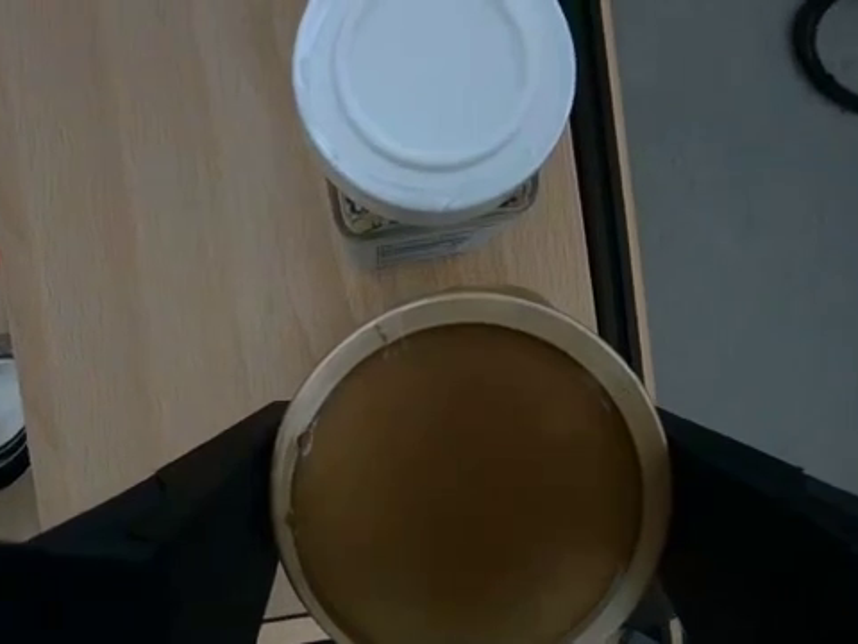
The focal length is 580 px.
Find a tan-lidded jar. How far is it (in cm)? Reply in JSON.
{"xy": [472, 474], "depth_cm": 8.3}
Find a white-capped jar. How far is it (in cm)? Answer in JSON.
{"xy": [435, 99], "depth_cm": 9.0}
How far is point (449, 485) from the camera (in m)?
0.083
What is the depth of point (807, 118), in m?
1.138
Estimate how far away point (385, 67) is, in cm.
9.0
